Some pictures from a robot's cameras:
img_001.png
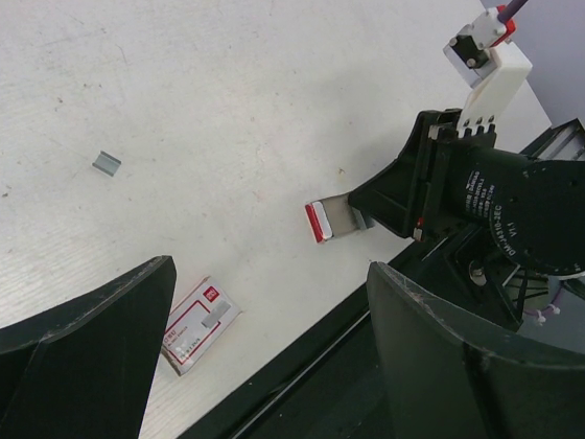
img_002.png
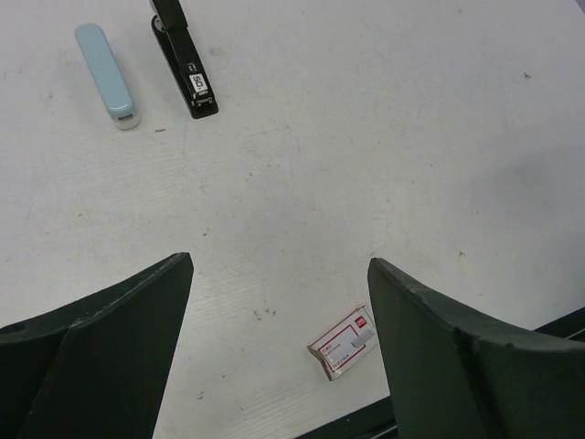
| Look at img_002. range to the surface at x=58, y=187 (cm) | 36.4 |
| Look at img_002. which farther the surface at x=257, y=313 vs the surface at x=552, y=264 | surface at x=552, y=264 |
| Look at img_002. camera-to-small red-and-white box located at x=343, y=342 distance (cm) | 35.4 |
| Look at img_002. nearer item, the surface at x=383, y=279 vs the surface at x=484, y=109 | surface at x=383, y=279 |
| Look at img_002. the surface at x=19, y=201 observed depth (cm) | 35.3 |
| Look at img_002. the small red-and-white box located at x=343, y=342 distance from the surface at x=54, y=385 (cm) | 31.6 |
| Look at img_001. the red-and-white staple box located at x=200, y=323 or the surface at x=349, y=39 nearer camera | red-and-white staple box located at x=200, y=323 |
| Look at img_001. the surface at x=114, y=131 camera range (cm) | 32.8 |
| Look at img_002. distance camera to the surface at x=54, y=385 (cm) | 6.6 |
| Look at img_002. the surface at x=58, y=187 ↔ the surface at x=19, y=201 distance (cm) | 3.7 |
